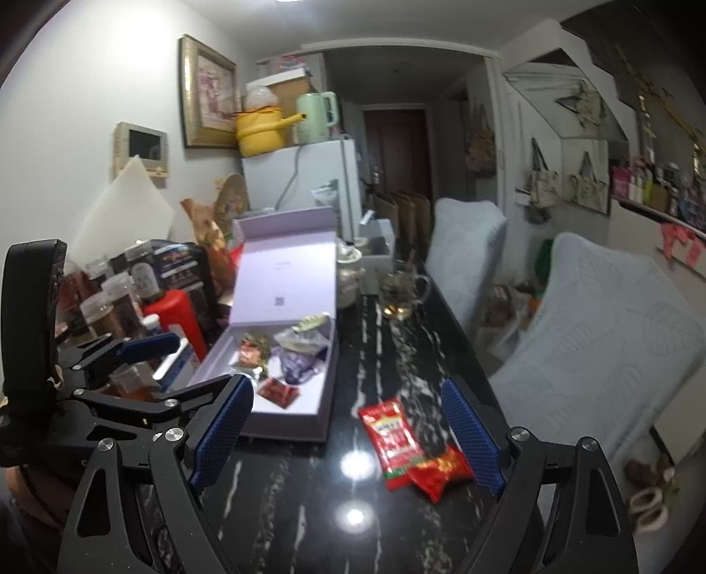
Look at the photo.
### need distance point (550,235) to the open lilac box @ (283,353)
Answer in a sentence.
A straight line from point (550,235) to the open lilac box @ (283,353) would be 226.2 centimeters long.

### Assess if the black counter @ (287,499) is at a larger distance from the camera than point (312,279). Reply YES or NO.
NO

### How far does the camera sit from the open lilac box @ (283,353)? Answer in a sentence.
Looking through the camera, the open lilac box @ (283,353) is about 45.8 centimeters away.

